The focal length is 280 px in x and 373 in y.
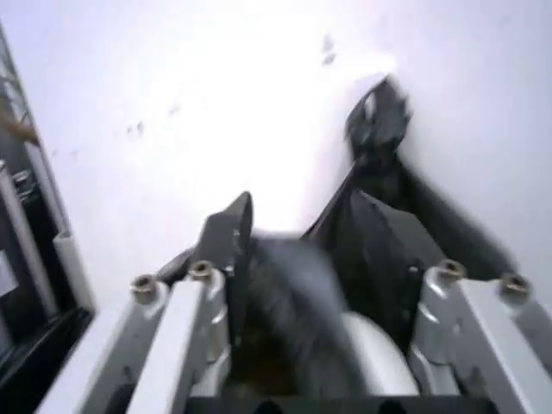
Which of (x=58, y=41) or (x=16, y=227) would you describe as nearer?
(x=58, y=41)

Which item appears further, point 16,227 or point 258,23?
point 16,227

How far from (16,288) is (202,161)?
90.5cm

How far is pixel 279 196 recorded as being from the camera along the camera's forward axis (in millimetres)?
451

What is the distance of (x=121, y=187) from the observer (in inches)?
23.01

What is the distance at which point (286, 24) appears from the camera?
0.39 m

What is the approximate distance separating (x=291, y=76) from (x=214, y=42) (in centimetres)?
13.2

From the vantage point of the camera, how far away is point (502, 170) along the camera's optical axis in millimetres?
326

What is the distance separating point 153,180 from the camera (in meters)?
0.55

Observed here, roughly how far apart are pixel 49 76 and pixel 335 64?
1.953 feet

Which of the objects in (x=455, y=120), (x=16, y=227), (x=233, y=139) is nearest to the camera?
(x=455, y=120)

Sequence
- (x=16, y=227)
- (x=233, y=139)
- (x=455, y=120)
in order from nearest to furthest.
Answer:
(x=455, y=120)
(x=233, y=139)
(x=16, y=227)

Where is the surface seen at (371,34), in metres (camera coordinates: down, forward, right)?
(-0.165, 0.348, 0.124)

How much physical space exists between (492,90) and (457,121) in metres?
0.04

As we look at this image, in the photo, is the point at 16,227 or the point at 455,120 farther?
the point at 16,227

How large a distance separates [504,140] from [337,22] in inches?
8.82

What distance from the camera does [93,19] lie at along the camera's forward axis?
508mm

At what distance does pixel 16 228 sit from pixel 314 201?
1.07m

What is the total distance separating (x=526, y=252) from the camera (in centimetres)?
33.4

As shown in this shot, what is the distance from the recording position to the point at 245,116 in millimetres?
442

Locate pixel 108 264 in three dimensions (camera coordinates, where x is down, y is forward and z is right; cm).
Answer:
(9.8, 66.3, -39.0)

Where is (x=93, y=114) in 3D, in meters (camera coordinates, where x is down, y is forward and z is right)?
(-0.145, 0.565, -0.363)

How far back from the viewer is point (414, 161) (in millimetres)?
362
